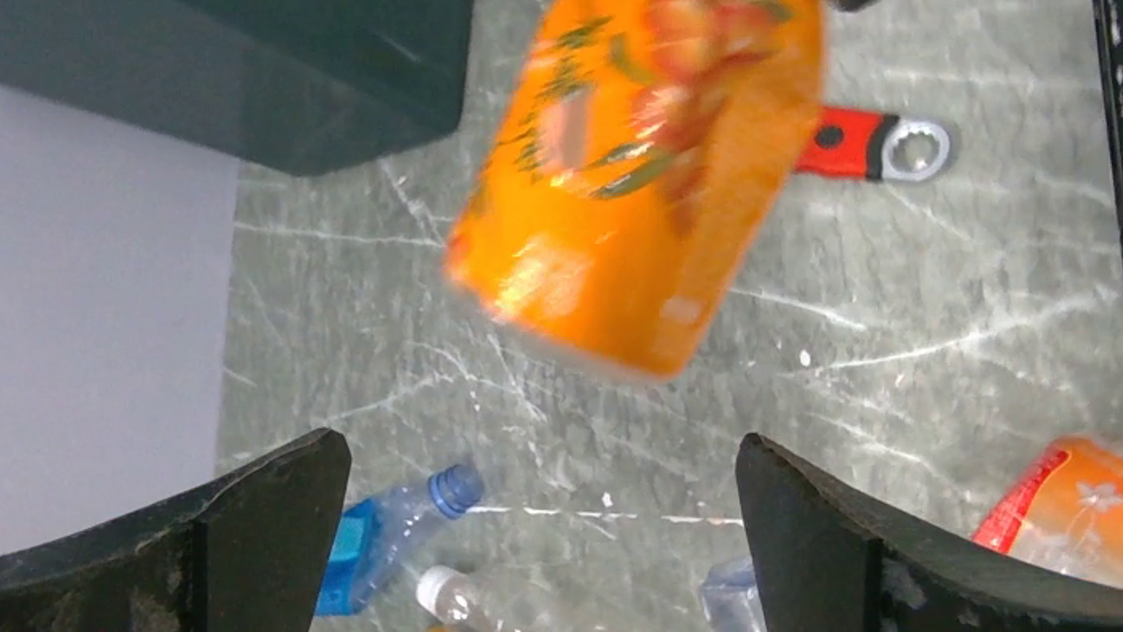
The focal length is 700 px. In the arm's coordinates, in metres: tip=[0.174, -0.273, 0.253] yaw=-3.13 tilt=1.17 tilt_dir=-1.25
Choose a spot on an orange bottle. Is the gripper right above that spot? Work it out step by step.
Orange bottle: at (656, 130)
Spot straight below the gripper: (838, 474)
Error right in the picture ≈ 0.039 m (measured parallel to the ground, though from here the point appears left of the landing spot)
Error up in the picture ≈ 0.054 m
Picture right, in the arm's axes = (cos(yaw), sin(yaw)) = (cos(-3.13), sin(-3.13)) = (-1.000, -0.012)
Picture up, in the arm's axes = (-sin(yaw), cos(yaw)) = (0.012, -1.000)
Move = error right · picture right + error up · picture up = 0.039 · (-1.000, -0.012) + 0.054 · (0.012, -1.000) = (-0.038, -0.054) m
Target = tip + move = (0.174, -0.273) + (-0.038, -0.054) = (0.136, -0.327) m
Length of the move = √((-0.038)² + (-0.054)²) = 0.066 m
Lined up (within 0.02 m)? 0.066 ≥ 0.02, so no
